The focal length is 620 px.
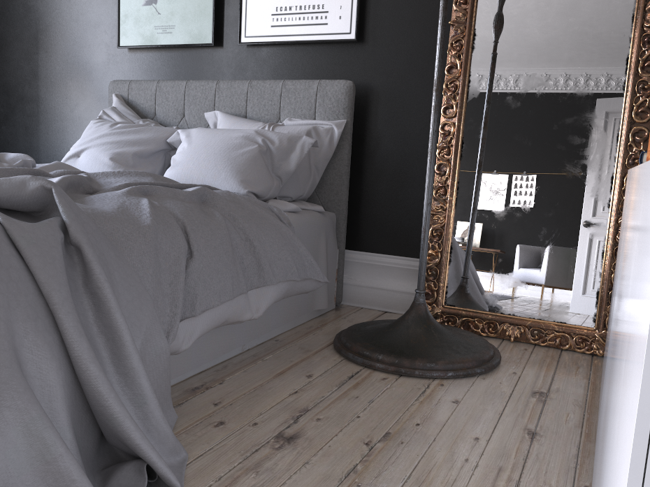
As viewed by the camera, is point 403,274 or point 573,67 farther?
point 403,274

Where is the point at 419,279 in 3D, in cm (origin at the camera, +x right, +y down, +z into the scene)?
(43, 16, 283)

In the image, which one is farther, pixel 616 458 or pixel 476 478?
pixel 476 478

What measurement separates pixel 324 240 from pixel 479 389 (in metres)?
1.24

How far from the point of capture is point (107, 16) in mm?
4303

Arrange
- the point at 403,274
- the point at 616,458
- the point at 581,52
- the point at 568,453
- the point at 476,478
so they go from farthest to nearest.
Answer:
the point at 403,274 > the point at 581,52 > the point at 568,453 > the point at 476,478 > the point at 616,458

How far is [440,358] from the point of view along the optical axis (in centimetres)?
258

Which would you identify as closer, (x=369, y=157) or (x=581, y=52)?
(x=581, y=52)

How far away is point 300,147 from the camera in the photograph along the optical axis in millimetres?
3232

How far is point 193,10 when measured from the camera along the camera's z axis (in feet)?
12.9

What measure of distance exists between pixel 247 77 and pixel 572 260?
2200 millimetres

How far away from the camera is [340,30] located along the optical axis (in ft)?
11.6

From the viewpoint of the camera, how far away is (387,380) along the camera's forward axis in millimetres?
2465

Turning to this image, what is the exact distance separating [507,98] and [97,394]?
246cm

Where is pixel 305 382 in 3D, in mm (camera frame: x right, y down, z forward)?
(-77, 539, 2392)

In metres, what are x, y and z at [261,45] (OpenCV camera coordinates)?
(-0.39, -1.21, 3.81)

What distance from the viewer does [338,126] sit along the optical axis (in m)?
3.44

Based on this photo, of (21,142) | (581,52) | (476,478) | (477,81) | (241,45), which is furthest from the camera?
(21,142)

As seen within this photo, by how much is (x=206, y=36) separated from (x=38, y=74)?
1570 mm

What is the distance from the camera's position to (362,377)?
2.48 metres

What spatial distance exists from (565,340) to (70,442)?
237 centimetres

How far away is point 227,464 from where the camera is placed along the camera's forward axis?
5.67ft

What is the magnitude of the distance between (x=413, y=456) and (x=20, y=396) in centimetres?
110
